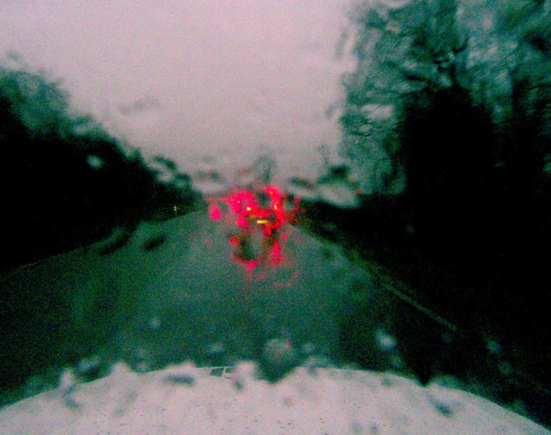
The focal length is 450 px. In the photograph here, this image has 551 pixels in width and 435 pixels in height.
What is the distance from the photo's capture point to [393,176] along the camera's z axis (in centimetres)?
2720

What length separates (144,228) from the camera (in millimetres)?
23413

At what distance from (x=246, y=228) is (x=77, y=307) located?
12502 millimetres

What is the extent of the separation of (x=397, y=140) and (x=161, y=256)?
17.7m

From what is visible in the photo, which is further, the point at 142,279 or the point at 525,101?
the point at 525,101

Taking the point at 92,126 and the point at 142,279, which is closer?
the point at 142,279

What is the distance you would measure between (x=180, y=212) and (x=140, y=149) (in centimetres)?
1381

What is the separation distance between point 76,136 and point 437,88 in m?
20.2

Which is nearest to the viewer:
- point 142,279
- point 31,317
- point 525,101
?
point 31,317

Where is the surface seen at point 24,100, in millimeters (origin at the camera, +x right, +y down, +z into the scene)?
(-12151, -5571, 20766)

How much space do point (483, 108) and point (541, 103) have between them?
8.58 feet

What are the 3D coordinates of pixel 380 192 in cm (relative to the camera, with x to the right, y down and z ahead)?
(639, -154, 2873)

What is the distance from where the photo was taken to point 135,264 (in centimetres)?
1063

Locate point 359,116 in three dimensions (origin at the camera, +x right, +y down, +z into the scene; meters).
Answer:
(4.90, -5.99, 27.32)

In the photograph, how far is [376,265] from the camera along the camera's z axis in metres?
10.3

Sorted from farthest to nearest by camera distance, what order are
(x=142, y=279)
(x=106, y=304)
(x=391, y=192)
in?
1. (x=391, y=192)
2. (x=142, y=279)
3. (x=106, y=304)

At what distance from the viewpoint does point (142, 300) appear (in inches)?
262

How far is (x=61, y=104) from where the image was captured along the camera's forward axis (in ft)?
79.3

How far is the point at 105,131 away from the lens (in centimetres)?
3371

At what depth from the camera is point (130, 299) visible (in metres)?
6.88

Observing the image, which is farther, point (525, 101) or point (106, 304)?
point (525, 101)

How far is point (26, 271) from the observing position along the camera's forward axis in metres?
9.77

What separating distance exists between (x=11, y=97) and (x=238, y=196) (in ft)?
96.4
